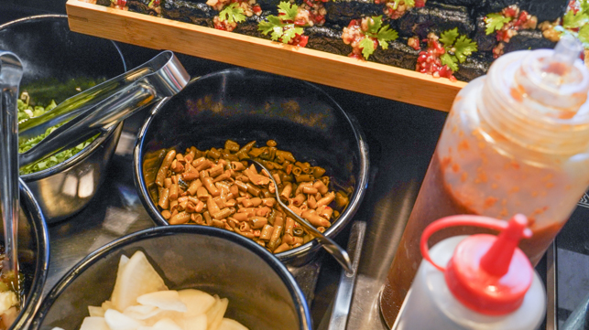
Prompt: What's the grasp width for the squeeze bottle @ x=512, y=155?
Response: It measures about 8.0 cm.

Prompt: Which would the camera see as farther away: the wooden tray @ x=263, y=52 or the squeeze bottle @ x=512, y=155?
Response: I'd go with the wooden tray.

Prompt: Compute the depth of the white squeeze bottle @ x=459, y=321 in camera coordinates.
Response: About 34.4 cm.

